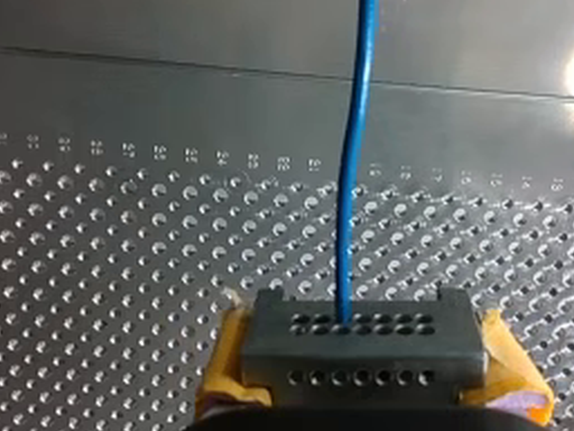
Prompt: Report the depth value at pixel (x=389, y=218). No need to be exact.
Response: Approximately 45 centimeters

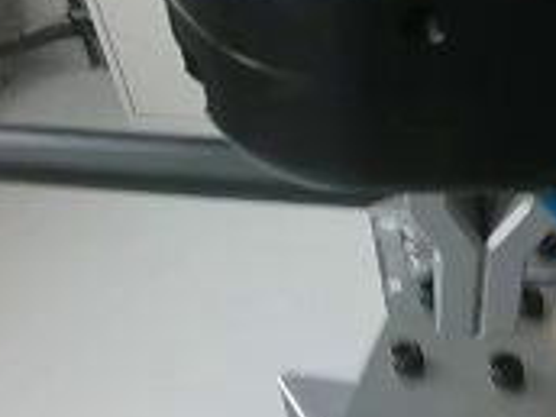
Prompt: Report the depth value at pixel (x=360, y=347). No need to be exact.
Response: Approximately 132 centimeters

